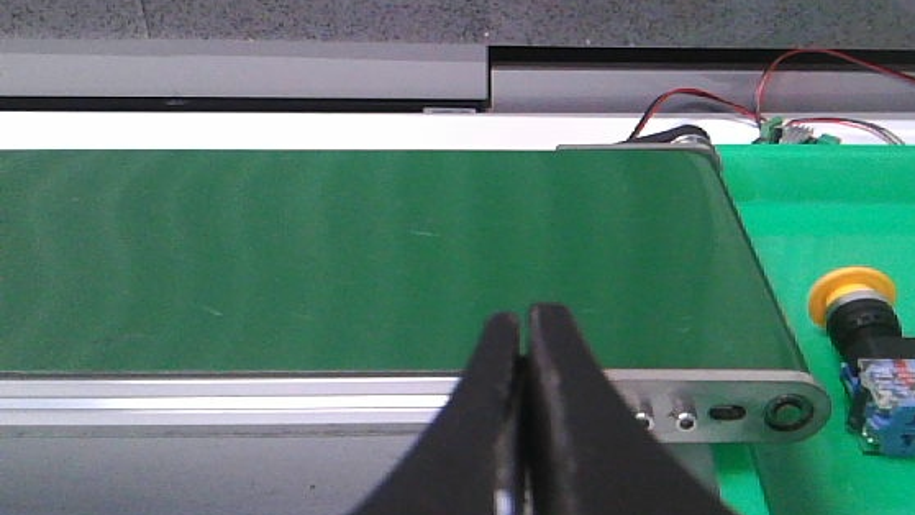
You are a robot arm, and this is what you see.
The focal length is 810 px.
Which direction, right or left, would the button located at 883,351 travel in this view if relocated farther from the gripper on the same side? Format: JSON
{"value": "right"}
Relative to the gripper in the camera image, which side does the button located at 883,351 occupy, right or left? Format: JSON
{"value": "right"}
